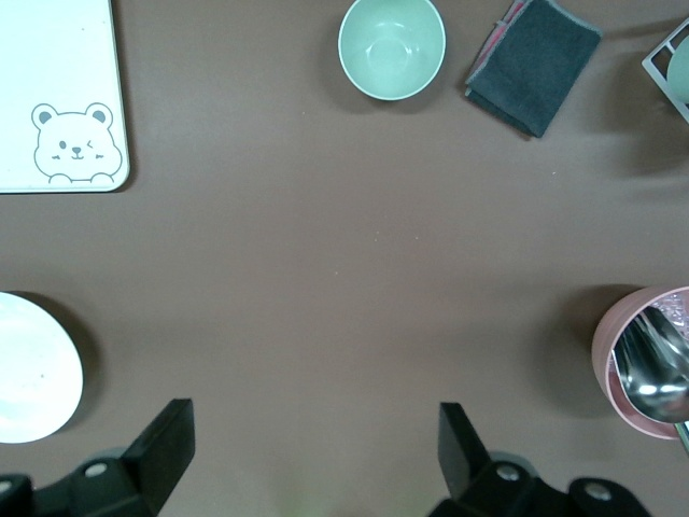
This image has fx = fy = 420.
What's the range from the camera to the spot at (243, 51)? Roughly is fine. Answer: 51 centimeters
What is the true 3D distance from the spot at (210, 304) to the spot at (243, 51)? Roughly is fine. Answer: 33 centimeters
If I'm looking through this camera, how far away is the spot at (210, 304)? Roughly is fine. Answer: 58 centimeters
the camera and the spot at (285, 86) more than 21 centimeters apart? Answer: yes
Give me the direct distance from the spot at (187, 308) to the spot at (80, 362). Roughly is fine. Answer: 16 centimeters
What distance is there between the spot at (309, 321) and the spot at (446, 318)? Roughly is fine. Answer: 19 centimeters
